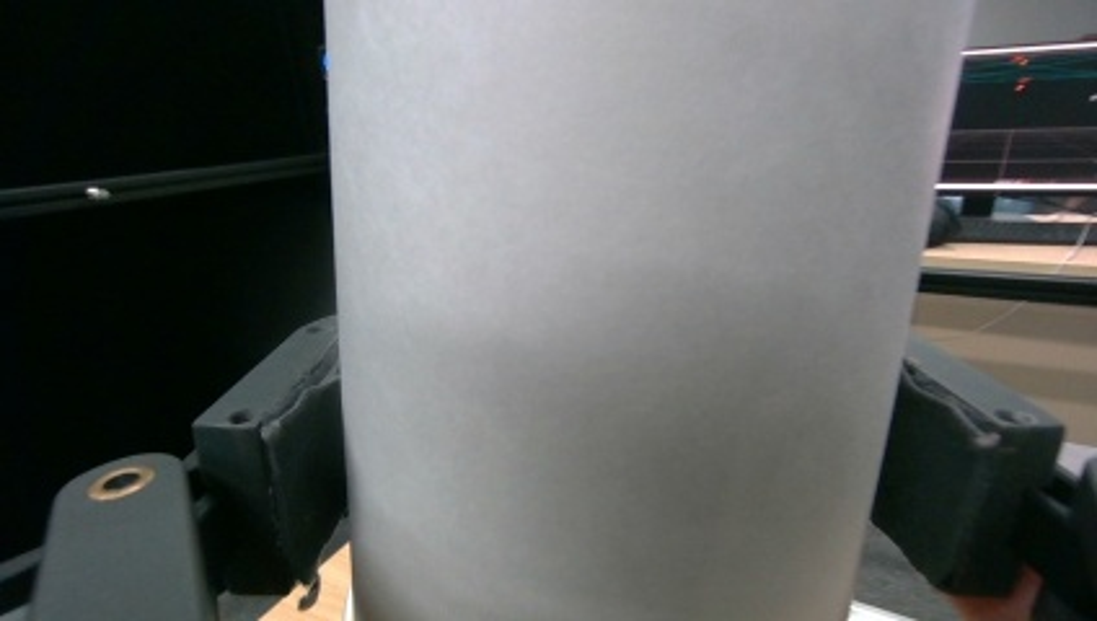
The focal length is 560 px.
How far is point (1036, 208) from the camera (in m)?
1.458
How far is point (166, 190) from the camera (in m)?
0.977
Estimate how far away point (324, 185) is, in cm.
127.6
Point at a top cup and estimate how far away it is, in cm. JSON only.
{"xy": [635, 322], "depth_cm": 4.9}
